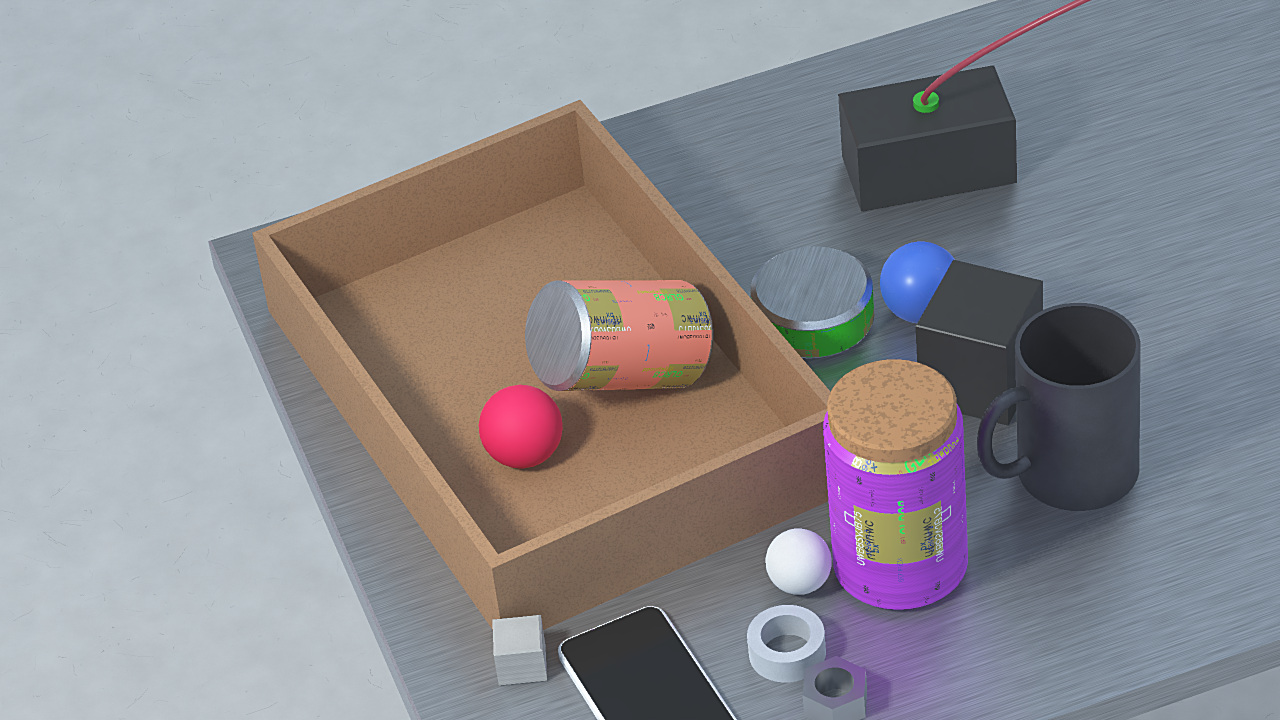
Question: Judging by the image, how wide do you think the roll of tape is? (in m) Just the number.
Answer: 0.05

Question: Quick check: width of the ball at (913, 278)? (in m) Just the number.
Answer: 0.04

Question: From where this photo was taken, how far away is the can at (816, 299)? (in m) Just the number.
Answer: 2.57

